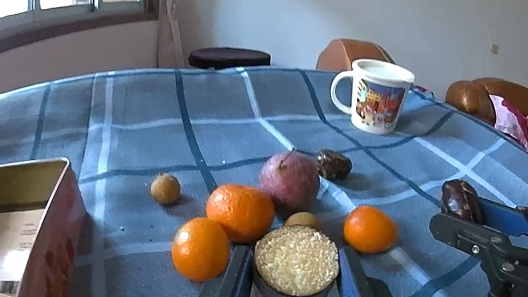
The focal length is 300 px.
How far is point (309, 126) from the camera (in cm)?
42.1
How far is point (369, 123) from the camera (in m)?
0.44
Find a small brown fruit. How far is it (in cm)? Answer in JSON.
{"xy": [166, 190], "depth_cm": 22.4}
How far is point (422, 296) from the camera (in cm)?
17.7
